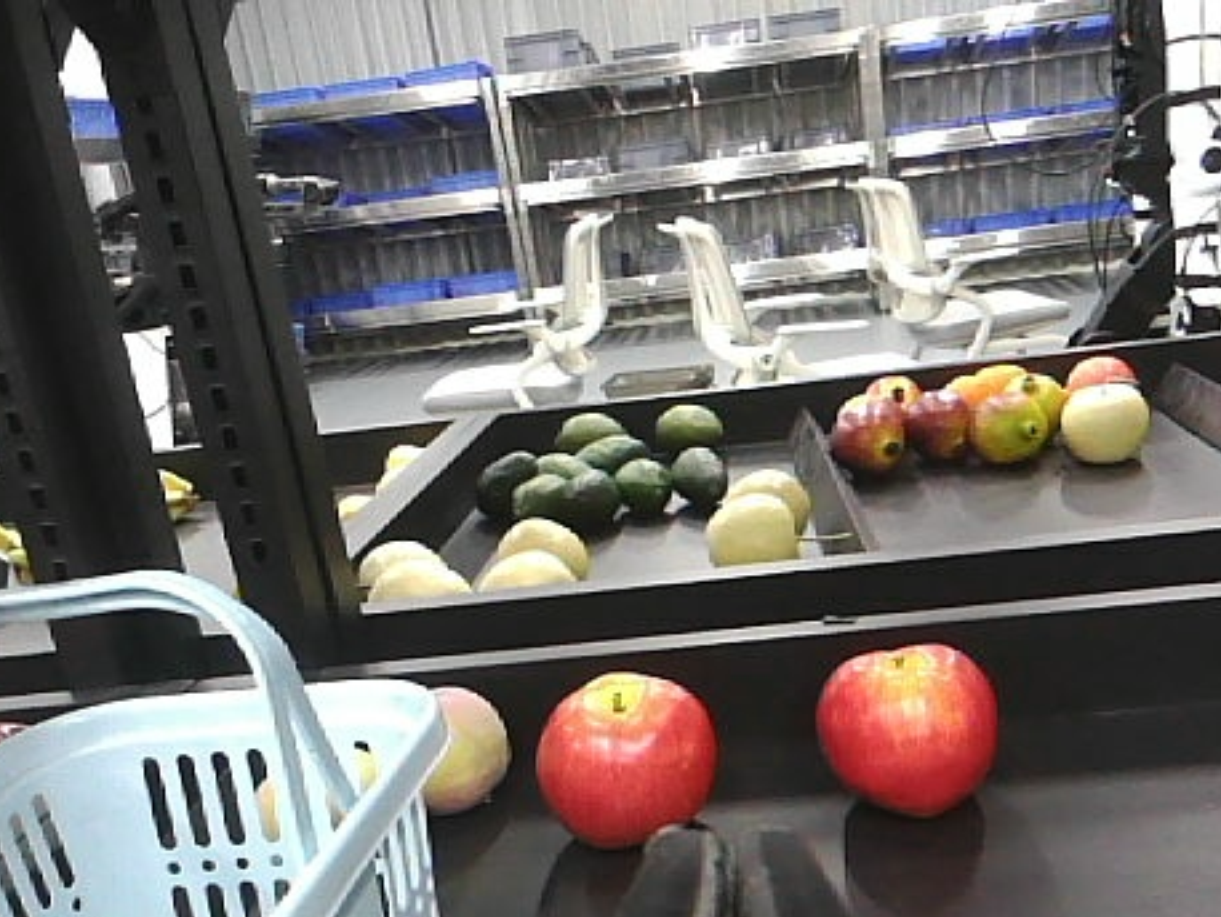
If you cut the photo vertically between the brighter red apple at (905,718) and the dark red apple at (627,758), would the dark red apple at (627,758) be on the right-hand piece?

no

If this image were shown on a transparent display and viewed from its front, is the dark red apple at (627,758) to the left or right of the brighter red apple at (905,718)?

left

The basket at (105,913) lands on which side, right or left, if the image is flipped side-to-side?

right

